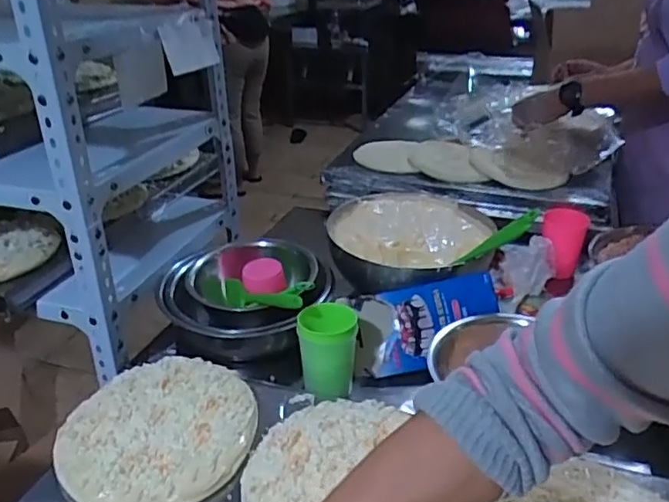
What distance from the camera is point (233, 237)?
1.15 m

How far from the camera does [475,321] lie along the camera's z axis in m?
0.81

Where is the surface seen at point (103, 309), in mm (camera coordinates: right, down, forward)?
(-314, 79, 821)

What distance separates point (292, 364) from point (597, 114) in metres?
0.82

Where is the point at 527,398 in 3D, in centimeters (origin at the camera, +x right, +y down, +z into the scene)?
(10.5, 8.1, 32.6)

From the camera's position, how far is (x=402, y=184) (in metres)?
1.28

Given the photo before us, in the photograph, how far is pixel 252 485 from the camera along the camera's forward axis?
557 millimetres

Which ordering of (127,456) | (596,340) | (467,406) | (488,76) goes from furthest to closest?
(488,76) > (127,456) > (467,406) > (596,340)

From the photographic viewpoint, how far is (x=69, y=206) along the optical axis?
75.3 centimetres

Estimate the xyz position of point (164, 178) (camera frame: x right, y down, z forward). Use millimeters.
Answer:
(-325, -138, 1158)

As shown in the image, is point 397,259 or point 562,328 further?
point 397,259

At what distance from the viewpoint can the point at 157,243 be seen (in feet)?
3.42

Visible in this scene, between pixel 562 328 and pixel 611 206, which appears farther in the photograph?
pixel 611 206

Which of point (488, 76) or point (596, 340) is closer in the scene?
point (596, 340)

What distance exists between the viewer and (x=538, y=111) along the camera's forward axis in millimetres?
1207

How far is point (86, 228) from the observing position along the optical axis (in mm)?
770

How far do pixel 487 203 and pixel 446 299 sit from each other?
43.7 cm

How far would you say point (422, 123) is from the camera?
168.8 centimetres

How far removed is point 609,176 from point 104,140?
976 millimetres

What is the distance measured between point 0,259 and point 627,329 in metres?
0.82

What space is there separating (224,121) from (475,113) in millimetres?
602

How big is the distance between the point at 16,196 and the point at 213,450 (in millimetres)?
418

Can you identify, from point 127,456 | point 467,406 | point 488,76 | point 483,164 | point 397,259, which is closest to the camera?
point 467,406
